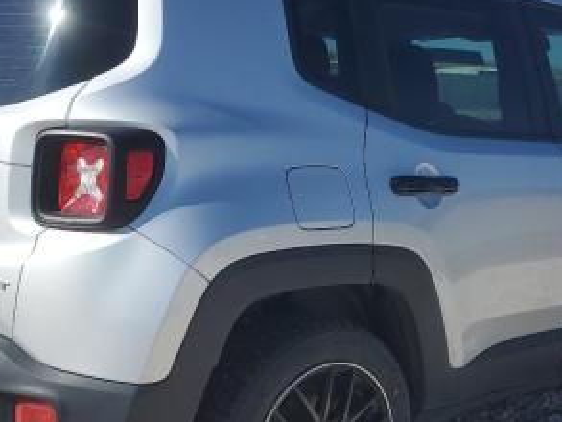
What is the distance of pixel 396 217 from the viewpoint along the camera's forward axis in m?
2.81

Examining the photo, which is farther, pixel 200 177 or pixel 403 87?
pixel 403 87

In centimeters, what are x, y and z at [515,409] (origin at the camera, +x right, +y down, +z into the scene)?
(111, 94, 431)

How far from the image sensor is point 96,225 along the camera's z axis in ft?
7.74

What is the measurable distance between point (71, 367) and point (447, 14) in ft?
5.92

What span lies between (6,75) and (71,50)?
0.23m

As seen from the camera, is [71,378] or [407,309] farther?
[407,309]

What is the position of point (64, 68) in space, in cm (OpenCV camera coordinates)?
(-56, -37, 251)

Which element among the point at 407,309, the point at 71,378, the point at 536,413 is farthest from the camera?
the point at 536,413

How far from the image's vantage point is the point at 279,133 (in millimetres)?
2620

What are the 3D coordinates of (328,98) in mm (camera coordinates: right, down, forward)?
(143, -329, 2779)

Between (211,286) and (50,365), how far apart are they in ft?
1.49

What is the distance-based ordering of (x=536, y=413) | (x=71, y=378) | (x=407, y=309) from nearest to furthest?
(x=71, y=378) → (x=407, y=309) → (x=536, y=413)

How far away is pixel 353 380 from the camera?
2.82 metres

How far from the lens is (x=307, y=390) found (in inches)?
108

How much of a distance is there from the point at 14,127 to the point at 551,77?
2.07 metres

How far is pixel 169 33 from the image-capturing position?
2.54 m

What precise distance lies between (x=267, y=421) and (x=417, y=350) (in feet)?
2.07

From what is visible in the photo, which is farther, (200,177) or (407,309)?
(407,309)

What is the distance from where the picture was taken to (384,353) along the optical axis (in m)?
2.85

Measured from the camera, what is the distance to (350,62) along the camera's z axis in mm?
2902

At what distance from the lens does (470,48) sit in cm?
335

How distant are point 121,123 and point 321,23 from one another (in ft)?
2.64
